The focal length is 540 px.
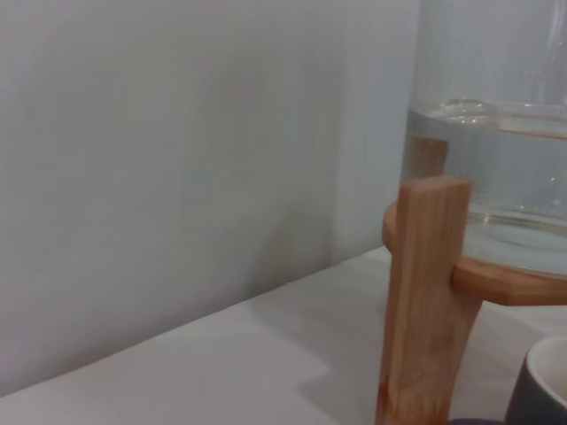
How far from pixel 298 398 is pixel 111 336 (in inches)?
5.18

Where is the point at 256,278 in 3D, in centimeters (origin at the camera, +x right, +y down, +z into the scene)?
(-1.7, 5.2, 44.0)

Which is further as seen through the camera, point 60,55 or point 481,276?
point 60,55

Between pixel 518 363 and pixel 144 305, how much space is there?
250 millimetres

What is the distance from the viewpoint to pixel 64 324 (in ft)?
1.086

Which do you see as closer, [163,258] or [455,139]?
[455,139]

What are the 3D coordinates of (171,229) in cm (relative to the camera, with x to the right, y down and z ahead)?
(-7.2, 1.0, 36.8)

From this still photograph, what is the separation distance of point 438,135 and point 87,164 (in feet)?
0.640

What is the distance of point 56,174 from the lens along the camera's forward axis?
0.994 feet

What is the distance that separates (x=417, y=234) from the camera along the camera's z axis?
0.233 meters

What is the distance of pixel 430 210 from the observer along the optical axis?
9.16 inches

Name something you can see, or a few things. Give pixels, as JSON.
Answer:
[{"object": "cup", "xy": [540, 390]}]

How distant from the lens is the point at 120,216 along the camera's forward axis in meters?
0.338

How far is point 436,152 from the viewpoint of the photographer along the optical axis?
27.2 cm

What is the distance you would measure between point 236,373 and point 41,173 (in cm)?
16.1

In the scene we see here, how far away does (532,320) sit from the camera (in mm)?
409

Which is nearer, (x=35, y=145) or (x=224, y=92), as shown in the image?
(x=35, y=145)

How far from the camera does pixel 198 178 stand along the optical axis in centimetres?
37.2
